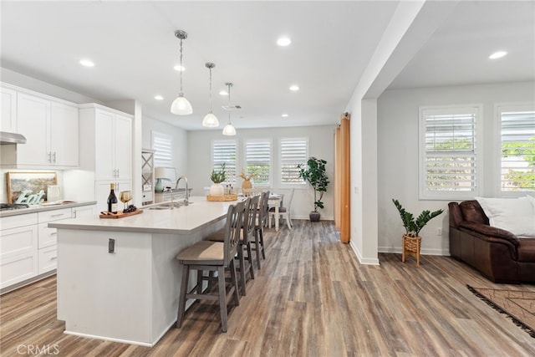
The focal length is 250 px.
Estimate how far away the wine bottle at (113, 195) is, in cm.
228.9
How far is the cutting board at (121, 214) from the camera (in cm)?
221.3
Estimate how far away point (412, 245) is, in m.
3.578
